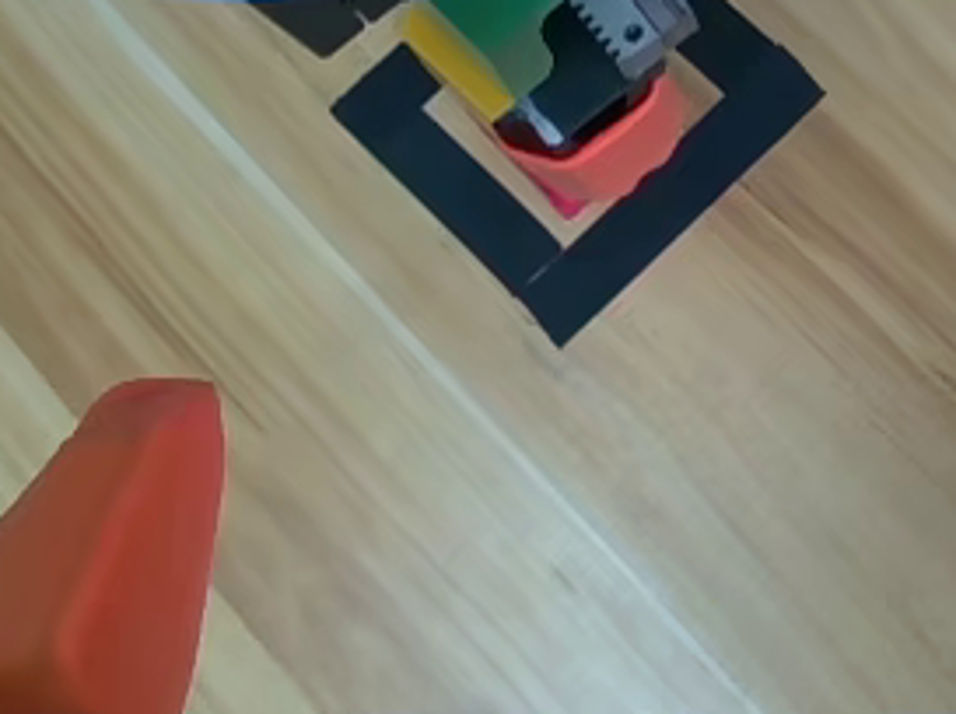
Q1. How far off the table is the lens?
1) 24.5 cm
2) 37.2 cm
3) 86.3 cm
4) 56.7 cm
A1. 2) 37.2 cm

